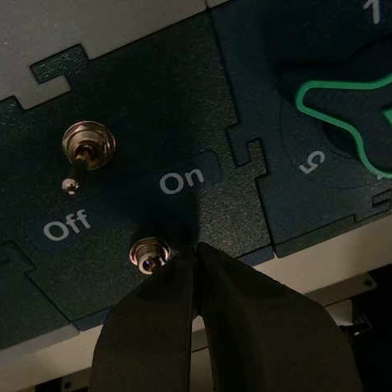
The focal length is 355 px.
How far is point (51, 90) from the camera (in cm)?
10.5
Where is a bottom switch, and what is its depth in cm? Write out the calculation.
Pixel: (150, 255)
Opposite edges: (137, 267), (163, 241)
Size in pixels = √((163 − 137)² + (267 − 241)²) = 37 px
Real size ≈ 1.5 cm
Depth = focal length × real size ÷ size in pixels = 355 × 1.5 ÷ 37 = 14.4 cm
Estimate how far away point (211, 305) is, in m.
0.12
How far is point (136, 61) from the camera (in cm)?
10.5
